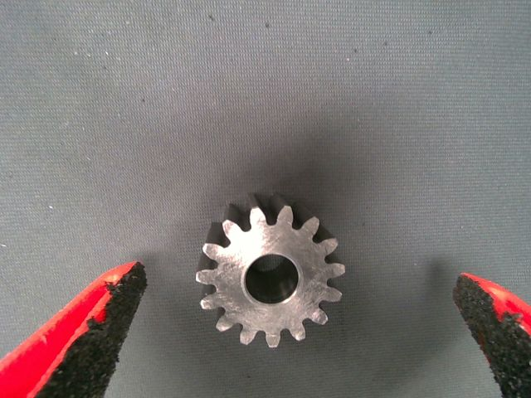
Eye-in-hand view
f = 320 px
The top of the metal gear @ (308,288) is 28 mm above the work surface.
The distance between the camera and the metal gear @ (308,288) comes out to 88 mm.
